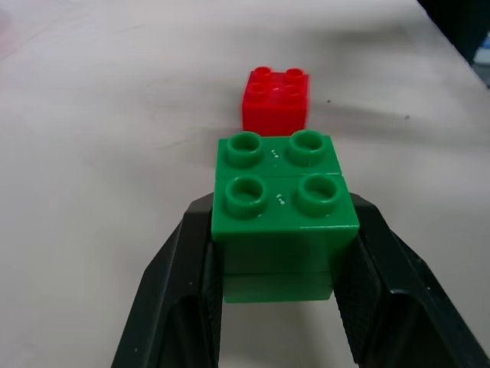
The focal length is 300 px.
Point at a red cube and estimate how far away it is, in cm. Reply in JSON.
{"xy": [274, 103], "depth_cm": 14.2}
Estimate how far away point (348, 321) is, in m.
0.073
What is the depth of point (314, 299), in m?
0.087
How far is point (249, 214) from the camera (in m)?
0.067
